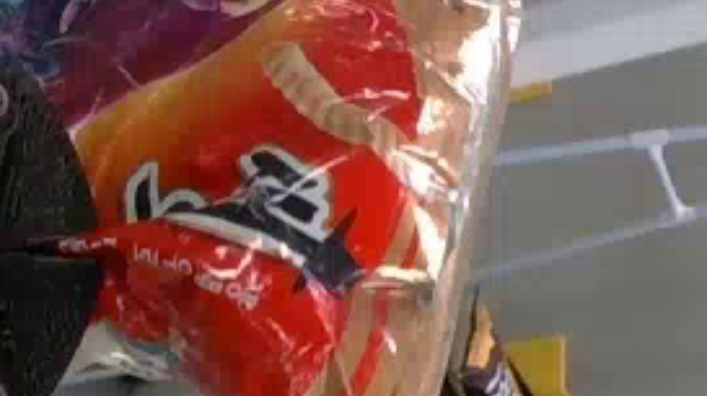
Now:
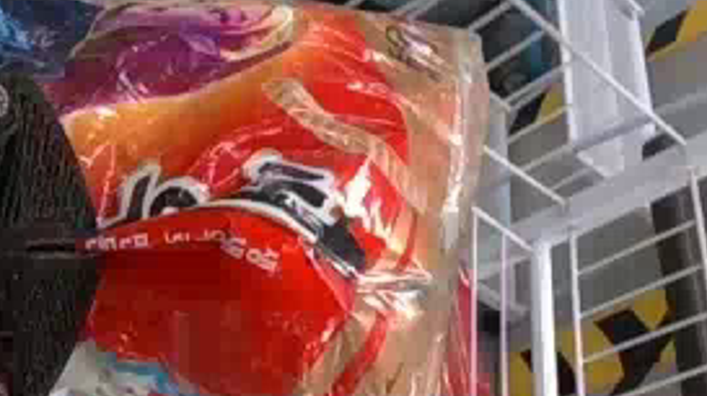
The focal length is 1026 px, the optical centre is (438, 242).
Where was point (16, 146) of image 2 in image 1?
on the gripper
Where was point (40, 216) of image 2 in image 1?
on the gripper
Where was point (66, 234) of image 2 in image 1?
on the gripper
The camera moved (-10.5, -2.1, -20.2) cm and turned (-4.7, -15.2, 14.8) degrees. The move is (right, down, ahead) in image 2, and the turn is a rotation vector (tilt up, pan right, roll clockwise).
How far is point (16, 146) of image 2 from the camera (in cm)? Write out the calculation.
Match in image 1: it moves with the camera, so can't triangulate
Estimated depth ≈ 15.8 cm
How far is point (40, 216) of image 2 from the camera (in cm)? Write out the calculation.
Match in image 1: it moves with the camera, so can't triangulate
Estimated depth ≈ 16.3 cm
